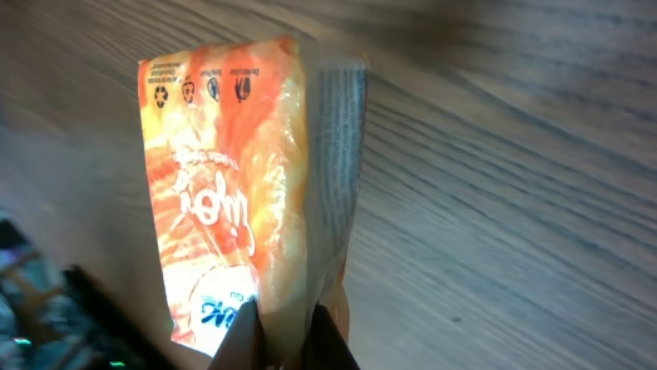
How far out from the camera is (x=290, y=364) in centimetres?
8.0

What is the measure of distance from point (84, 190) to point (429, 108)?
357 millimetres

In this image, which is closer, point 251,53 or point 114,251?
point 251,53

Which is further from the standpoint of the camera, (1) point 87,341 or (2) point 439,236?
(1) point 87,341

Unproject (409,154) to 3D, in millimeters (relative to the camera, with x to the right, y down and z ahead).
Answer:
(32, -12, 168)

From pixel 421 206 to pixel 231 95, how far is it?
11.1 cm

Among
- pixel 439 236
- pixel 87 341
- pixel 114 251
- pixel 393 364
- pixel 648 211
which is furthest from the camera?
pixel 87 341

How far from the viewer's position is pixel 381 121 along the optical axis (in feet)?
0.554

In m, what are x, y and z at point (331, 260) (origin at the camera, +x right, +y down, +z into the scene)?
(0.001, 0.017, 0.095)

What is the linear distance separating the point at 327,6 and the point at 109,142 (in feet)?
0.768

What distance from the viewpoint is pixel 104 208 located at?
367mm

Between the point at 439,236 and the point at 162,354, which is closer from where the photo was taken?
the point at 439,236

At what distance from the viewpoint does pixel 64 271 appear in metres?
0.496

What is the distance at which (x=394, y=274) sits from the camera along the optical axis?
0.197 metres

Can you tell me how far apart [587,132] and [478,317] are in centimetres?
8.9

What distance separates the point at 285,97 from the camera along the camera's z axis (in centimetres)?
7.5

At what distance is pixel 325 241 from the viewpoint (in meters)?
0.090

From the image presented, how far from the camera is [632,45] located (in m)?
0.117

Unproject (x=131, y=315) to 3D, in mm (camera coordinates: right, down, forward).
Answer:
(-216, 143, 430)

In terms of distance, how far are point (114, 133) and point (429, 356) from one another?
26.6cm

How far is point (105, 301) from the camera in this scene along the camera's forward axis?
17.87 inches

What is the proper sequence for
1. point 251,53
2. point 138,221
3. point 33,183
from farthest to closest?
point 33,183
point 138,221
point 251,53

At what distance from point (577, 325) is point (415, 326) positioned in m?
0.069
